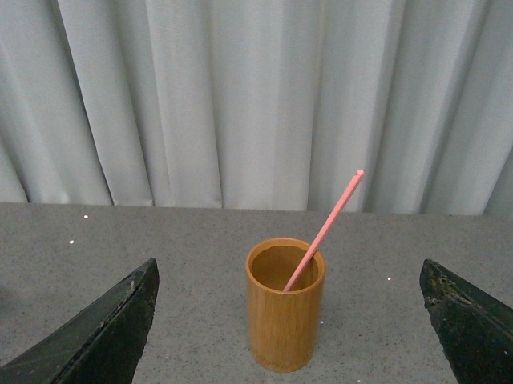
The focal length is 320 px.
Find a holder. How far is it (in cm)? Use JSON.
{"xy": [284, 302], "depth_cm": 29.0}
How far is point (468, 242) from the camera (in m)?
0.54
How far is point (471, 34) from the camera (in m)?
0.48
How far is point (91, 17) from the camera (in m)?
0.46
